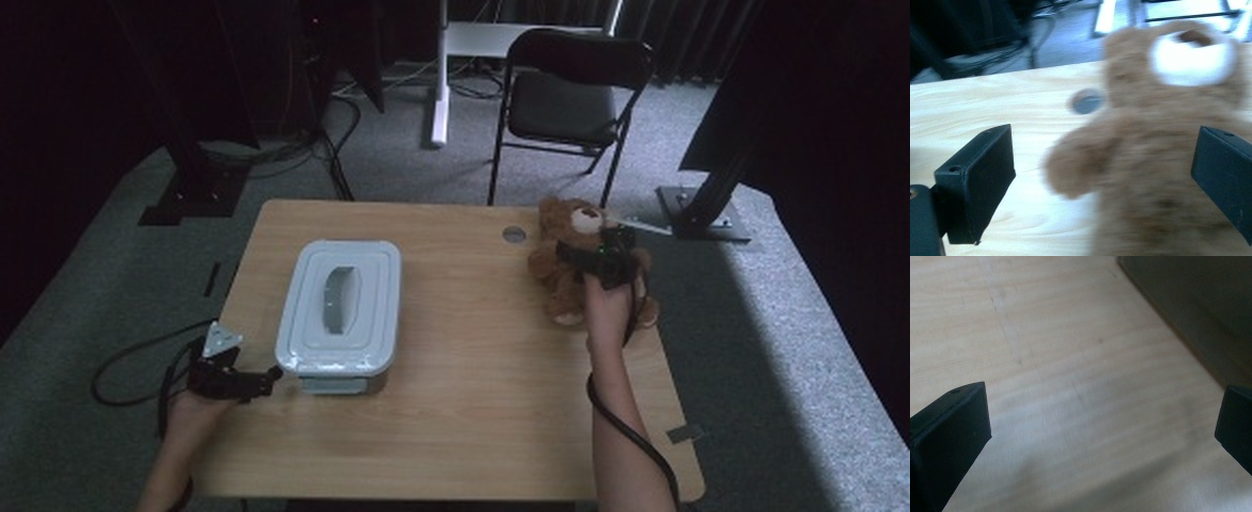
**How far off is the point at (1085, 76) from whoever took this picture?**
Approximately 14.4 in.

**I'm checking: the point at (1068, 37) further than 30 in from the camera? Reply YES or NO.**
YES.

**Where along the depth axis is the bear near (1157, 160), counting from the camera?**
Approximately 6.1 in.

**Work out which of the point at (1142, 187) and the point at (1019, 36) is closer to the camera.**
The point at (1142, 187).

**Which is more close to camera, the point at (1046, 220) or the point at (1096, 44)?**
The point at (1046, 220).

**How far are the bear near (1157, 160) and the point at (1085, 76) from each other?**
Approximately 9.4 in.

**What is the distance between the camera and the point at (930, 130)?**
Approximately 15.4 in.

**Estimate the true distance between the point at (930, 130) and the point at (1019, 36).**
Approximately 52.8 in.

